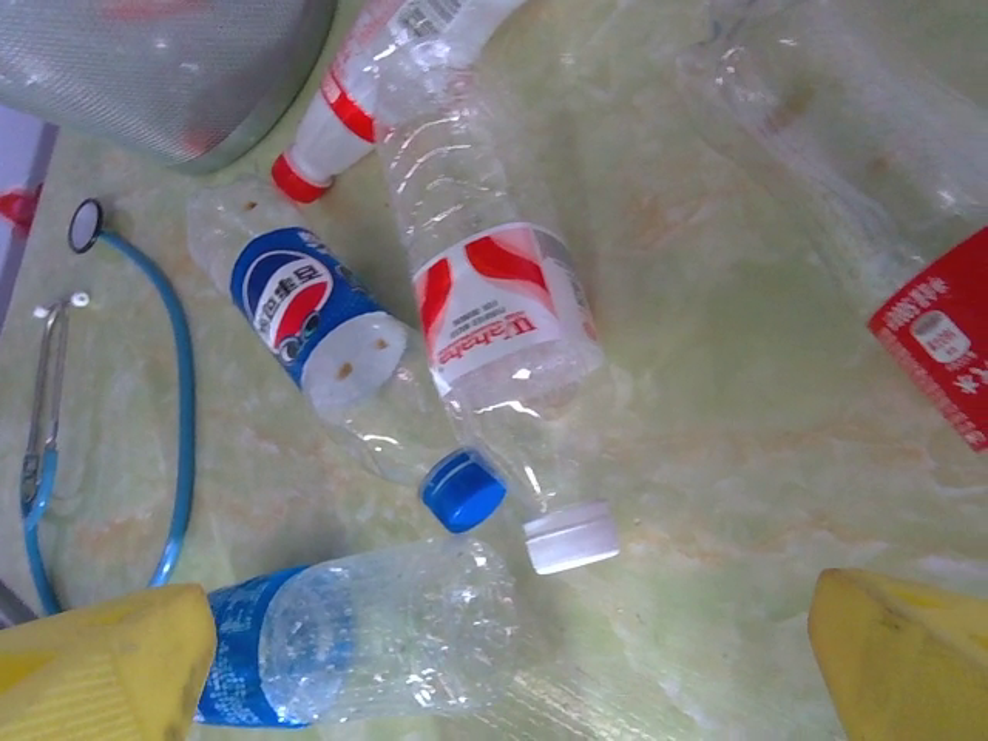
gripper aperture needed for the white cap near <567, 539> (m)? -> Around 0.019 meters across.
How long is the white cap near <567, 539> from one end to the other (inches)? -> I make the white cap near <567, 539> about 1.3 inches.
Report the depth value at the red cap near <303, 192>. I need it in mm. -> I'd say 344 millimeters.
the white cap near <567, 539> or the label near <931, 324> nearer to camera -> The label sits closer.
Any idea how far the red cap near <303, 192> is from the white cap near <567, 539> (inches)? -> Roughly 10.0 inches in a straight line.
